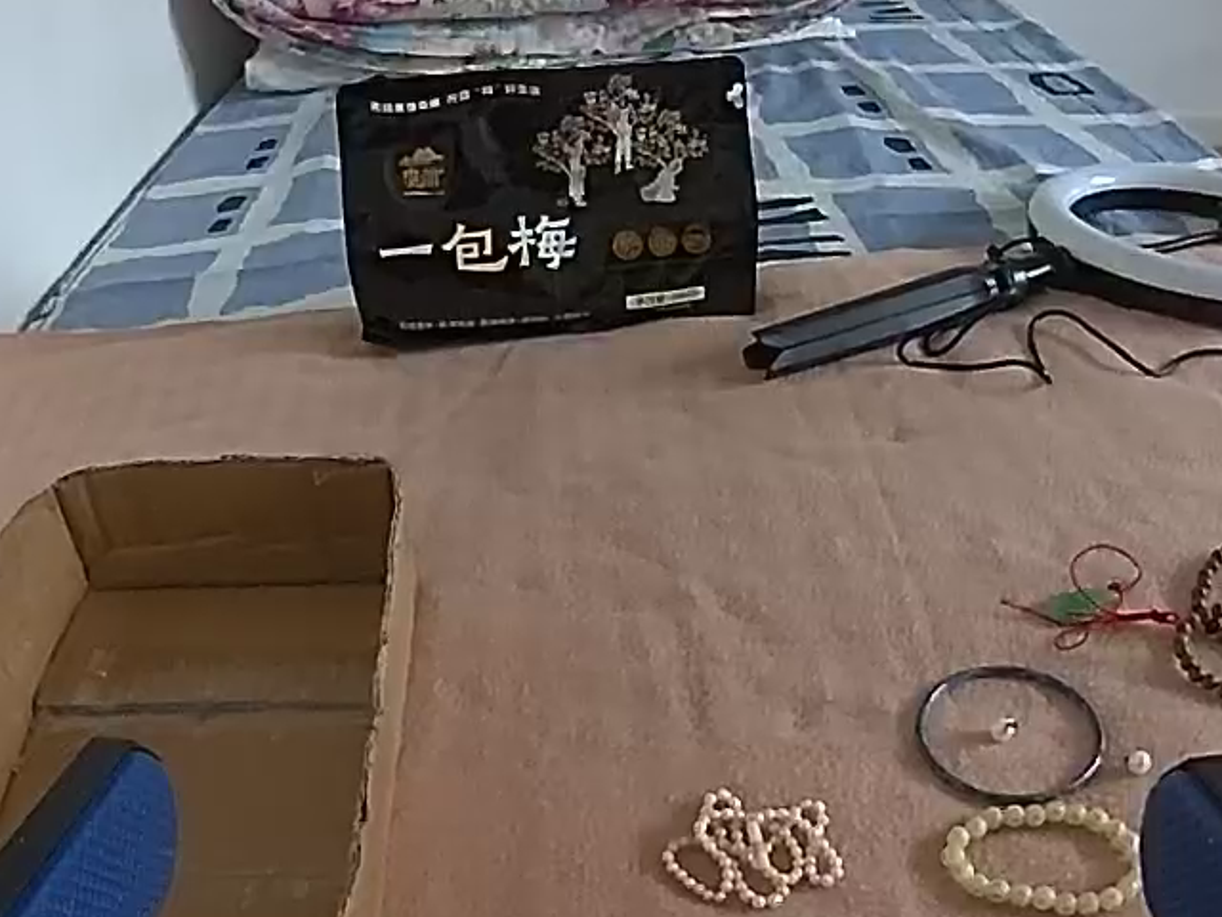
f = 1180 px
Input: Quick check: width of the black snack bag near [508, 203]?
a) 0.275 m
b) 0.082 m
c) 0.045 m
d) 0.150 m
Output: d
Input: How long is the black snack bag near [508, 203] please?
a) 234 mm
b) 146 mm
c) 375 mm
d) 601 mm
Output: a
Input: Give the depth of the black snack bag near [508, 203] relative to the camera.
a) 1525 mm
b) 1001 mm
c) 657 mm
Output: c
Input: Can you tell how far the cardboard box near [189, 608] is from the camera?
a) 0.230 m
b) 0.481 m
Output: b
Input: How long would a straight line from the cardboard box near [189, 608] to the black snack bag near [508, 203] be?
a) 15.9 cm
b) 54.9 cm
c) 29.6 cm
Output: c
